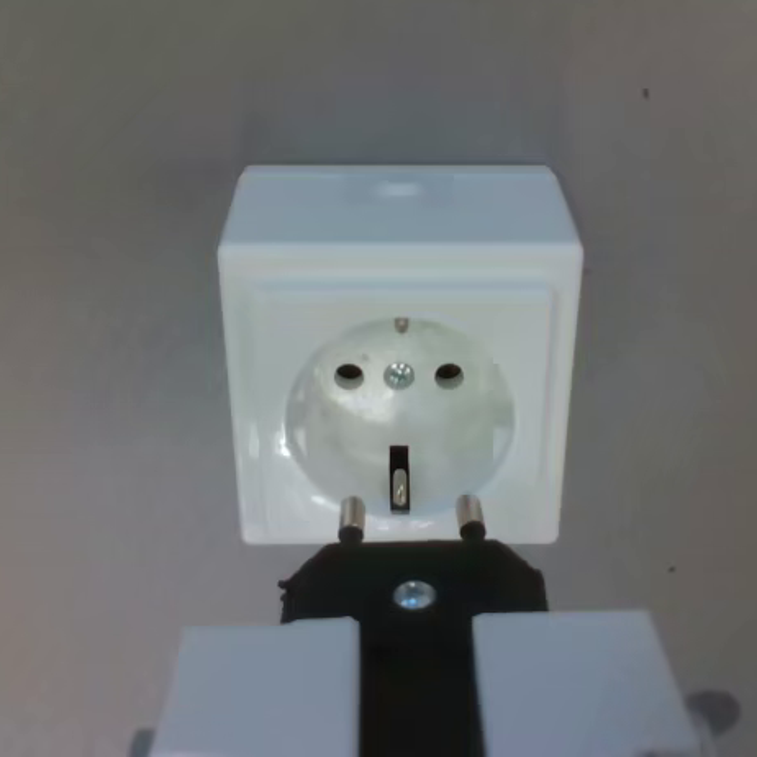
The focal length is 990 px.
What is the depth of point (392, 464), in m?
0.189
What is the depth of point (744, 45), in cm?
19.3
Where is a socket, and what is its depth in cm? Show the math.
Location: (400, 299)
Edges: (226, 355), (572, 355)
Apparent size = 572 − 226 = 346 px
True size ≈ 5.9 cm
Depth = focal length × true size / apparent size = 990 × 5.9 / 346 = 16.9 cm
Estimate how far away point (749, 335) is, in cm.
22.1
